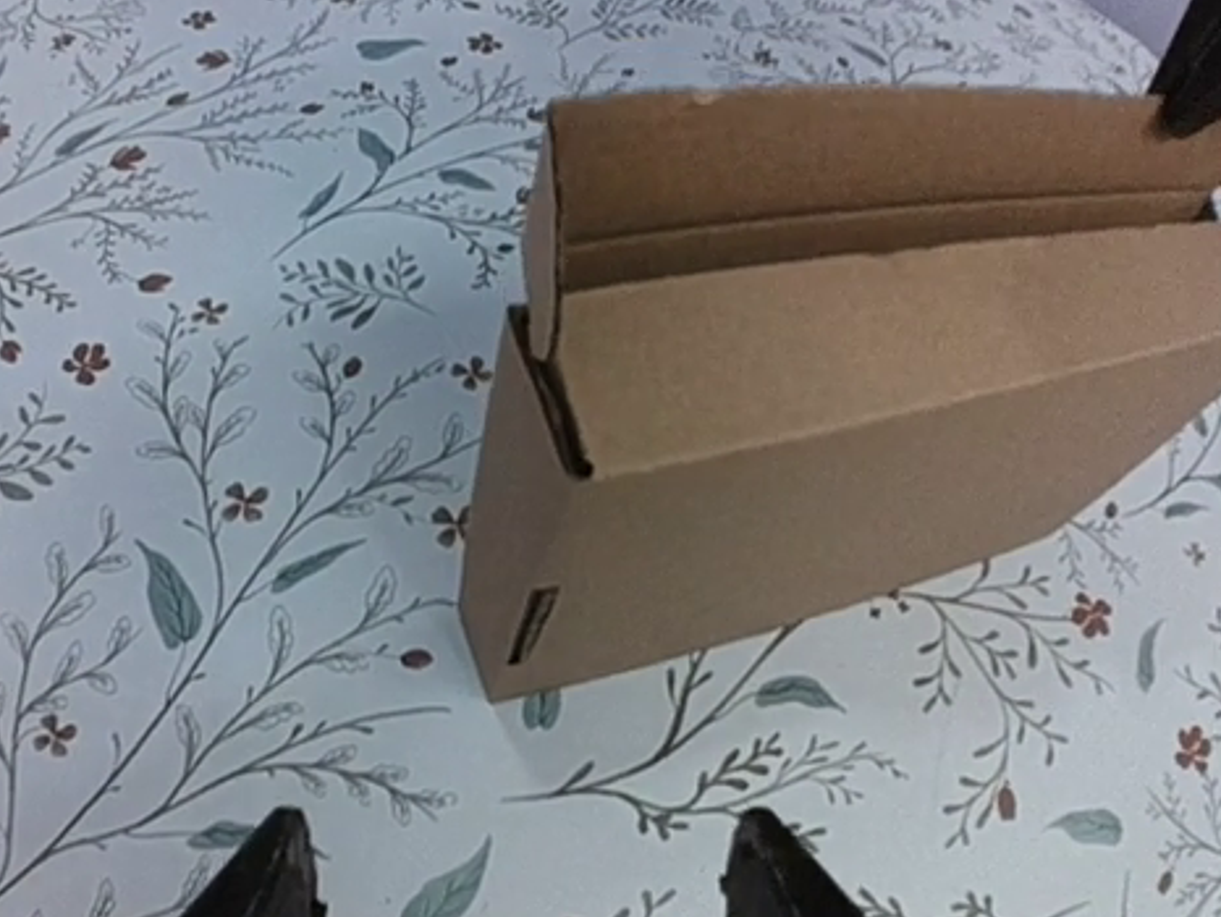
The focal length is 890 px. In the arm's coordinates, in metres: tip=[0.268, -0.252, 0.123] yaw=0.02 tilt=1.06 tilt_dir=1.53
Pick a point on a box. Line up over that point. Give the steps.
Box: at (845, 336)
Spot straight below the gripper: (465, 908)
Gap right in the picture ~ 0.051 m
Gap up in the picture ~ 0.075 m
Picture right, in the arm's axes = (cos(yaw), sin(yaw)) = (cos(0.02), sin(0.02)) = (1.000, 0.020)
Picture up, in the arm's axes = (-sin(yaw), cos(yaw)) = (-0.020, 1.000)
Move = gap right * picture right + gap up * picture up = 0.051 * (1.000, 0.020) + 0.075 * (-0.020, 1.000) = (0.049, 0.076) m
Goal = tip + move = (0.268, -0.252) + (0.049, 0.076) = (0.317, -0.176) m
Distance to move = sqrt(0.049**2 + 0.076**2) = 0.090 m
Lined up already (within 0.02 m)? 0.090 >= 0.02, so no
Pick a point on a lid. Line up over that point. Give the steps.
Lid: at (664, 161)
Spot straight below the gripper: (465, 908)
Gap right in the picture ~ 0.018 m
Gap up in the picture ~ 0.089 m
Picture right, in the arm's axes = (cos(yaw), sin(yaw)) = (cos(0.02), sin(0.02)) = (1.000, 0.020)
Picture up, in the arm's axes = (-sin(yaw), cos(yaw)) = (-0.020, 1.000)
Move = gap right * picture right + gap up * picture up = 0.018 * (1.000, 0.020) + 0.089 * (-0.020, 1.000) = (0.016, 0.089) m
Goal = tip + move = (0.268, -0.252) + (0.016, 0.089) = (0.284, -0.163) m
Distance to move = sqrt(0.016**2 + 0.089**2) = 0.090 m
Lined up already (within 0.02 m)? 0.090 >= 0.02, so no
